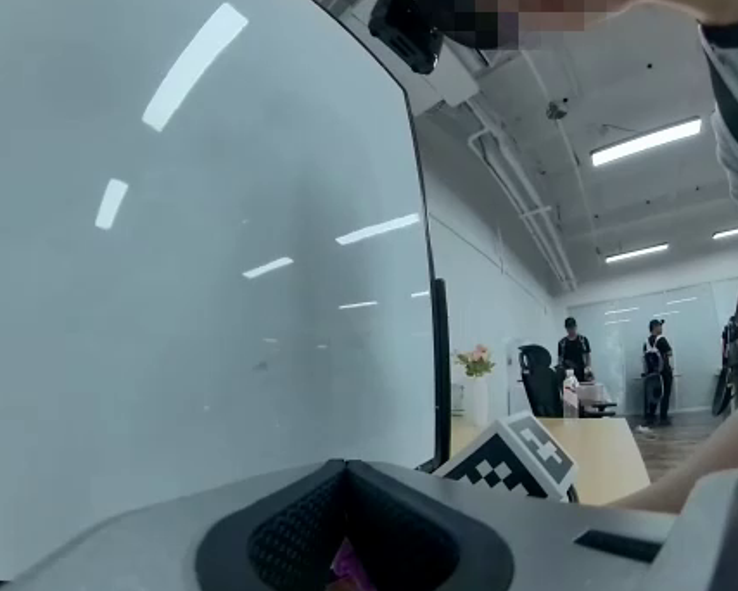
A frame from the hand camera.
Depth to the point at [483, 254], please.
256.3 centimetres.

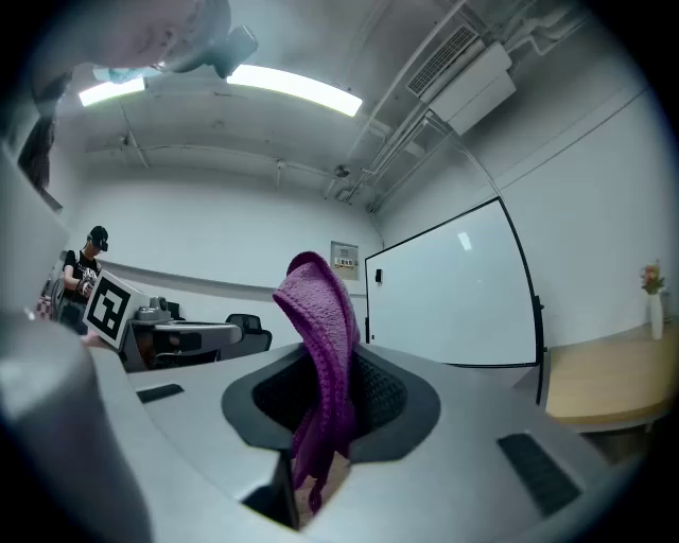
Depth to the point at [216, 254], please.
165.4 centimetres.

